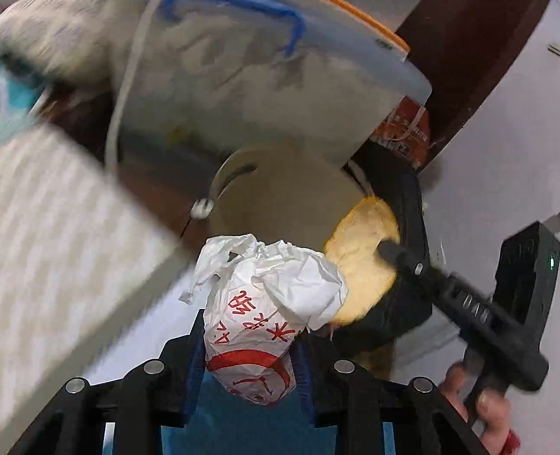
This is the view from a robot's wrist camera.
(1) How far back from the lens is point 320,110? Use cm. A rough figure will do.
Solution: 31 centimetres
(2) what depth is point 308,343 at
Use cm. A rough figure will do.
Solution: 9 centimetres
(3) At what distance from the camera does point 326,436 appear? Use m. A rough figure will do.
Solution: 0.15 metres
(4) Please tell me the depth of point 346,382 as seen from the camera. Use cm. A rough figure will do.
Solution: 7 centimetres
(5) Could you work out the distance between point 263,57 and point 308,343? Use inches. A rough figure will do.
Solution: 12 inches
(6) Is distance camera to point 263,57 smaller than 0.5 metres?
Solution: Yes
